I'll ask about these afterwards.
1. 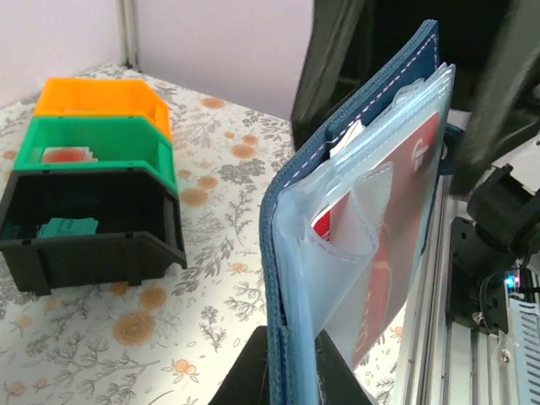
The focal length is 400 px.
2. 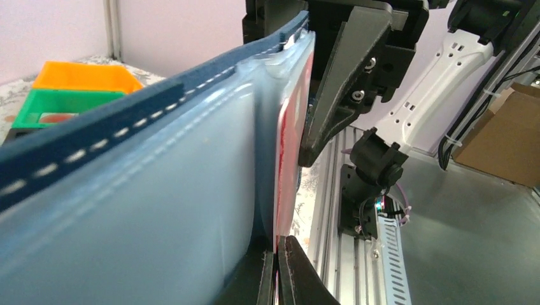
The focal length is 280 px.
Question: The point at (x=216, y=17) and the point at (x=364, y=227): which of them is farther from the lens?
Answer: the point at (x=216, y=17)

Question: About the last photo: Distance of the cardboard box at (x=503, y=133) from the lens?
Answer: 708 millimetres

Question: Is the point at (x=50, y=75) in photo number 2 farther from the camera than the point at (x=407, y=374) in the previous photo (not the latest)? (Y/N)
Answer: Y

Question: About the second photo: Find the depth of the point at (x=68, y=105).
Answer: 498 millimetres

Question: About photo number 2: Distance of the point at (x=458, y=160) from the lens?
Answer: 780 millimetres

